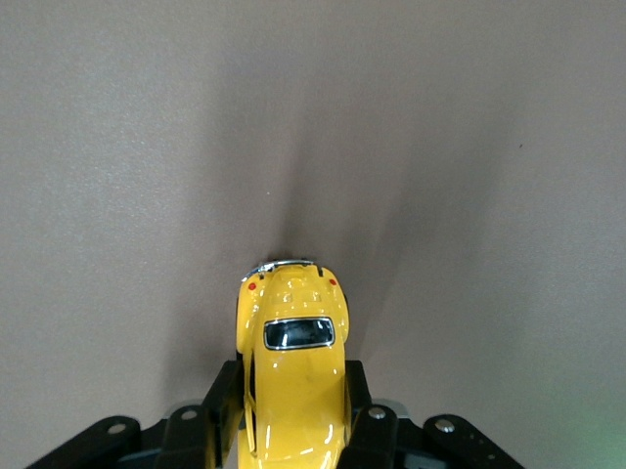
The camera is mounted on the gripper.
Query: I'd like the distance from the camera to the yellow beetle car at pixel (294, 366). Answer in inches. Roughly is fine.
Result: approx. 5 inches
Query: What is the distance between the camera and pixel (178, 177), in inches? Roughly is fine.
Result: approx. 6 inches
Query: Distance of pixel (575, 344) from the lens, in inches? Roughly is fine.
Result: approx. 8 inches
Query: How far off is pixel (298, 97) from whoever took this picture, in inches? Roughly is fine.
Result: approx. 6 inches
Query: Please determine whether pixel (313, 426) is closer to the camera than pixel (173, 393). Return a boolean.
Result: true
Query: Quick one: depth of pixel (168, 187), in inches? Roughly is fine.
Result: approx. 6 inches
